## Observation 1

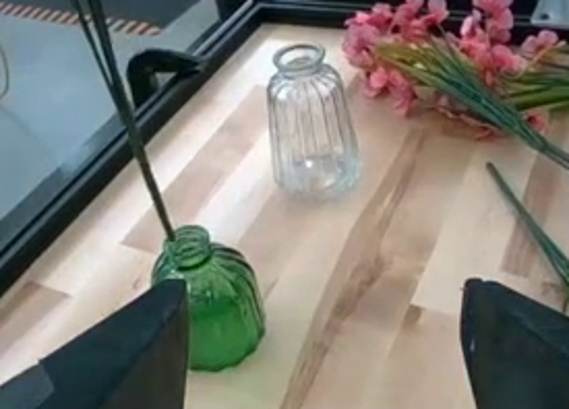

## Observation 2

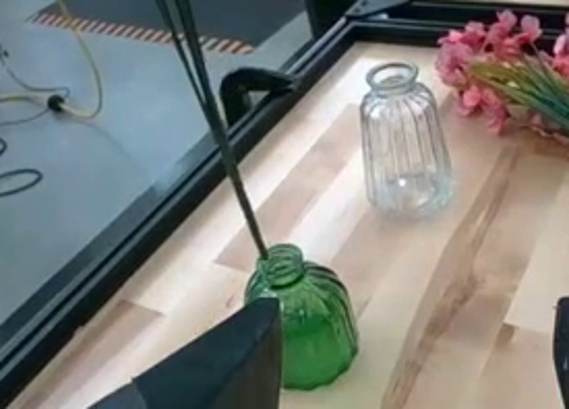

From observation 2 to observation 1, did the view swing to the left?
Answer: no
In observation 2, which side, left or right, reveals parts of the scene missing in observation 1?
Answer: left
